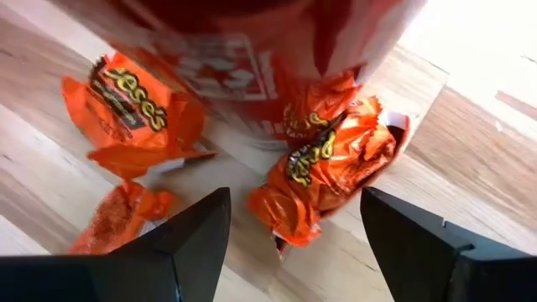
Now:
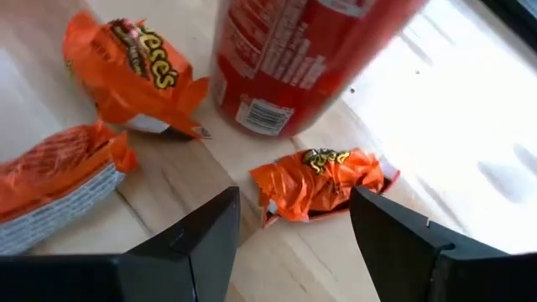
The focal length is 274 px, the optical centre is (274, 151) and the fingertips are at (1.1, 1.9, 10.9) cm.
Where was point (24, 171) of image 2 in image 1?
[97, 239]
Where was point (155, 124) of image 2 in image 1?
[171, 163]
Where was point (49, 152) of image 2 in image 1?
[105, 219]
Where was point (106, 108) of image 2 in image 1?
[121, 175]
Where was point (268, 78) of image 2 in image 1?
[235, 102]
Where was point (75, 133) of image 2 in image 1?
[114, 198]
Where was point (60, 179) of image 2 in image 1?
[120, 243]
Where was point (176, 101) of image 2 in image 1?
[173, 140]
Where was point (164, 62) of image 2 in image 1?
[148, 102]
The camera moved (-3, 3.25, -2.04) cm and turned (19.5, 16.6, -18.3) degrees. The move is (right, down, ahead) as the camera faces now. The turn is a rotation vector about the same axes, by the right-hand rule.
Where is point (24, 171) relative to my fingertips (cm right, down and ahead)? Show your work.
In image 1: (97, 239)
Lens distortion: small
Without the rotation = (97, 239) rotated by (-19.5, -16.6, 18.3) degrees = (-153, 296)
Parallax in x = -153 - 24 = -177 px
Pixels from centre = -153 - 274 = -427 px
Depth = (focal length * move right - pixels from centre * move ahead) / parallax = (274 * (-3) - (-427) * (-2.04)) / (-177) = (-822 - 871.08) / (-177) = -1693.08 / (-177) = 9.6 cm
Right of the camera = (x - centre x) * depth / focal length = (24 - 274) * 9.6 / 274 = -8.8 cm
Down from the camera = (y - centre y) * depth / focal length = (171 - 151) * 9.6 / 274 = 0.7 cm
Offset = (right, down, depth) - fingertips = (-8.8, 0.7, 9.6) - (1.1, 1.9, 10.9) = (-9.9, -1.2, -1.3) cm
Between the fingers? no
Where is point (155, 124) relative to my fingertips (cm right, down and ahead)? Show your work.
In image 1: (171, 163)
Lens distortion: small
Without the rotation = (171, 163) rotated by (-19.5, -16.6, 18.3) degrees = (41, 214)
Parallax in x = 41 - 155 = -114 px
Pixels from centre = 41 - 274 = -233 px
Depth = (focal length * move right - pixels from centre * move ahead) / parallax = (274 * (-3) - (-233) * (-2.04)) / (-114) = (-822 - 475.32) / (-114) = -1297.32 / (-114) = 11.4 cm
Right of the camera = (x - centre x) * depth / focal length = (155 - 274) * 11.4 / 274 = -5.0 cm
Down from the camera = (y - centre y) * depth / focal length = (124 - 151) * 11.4 / 274 = -1.1 cm
Offset = (right, down, depth) - fingertips = (-5.0, -1.1, 11.4) - (1.1, 1.9, 10.9) = (-6.1, -3.0, 0.5) cm
Between the fingers? no
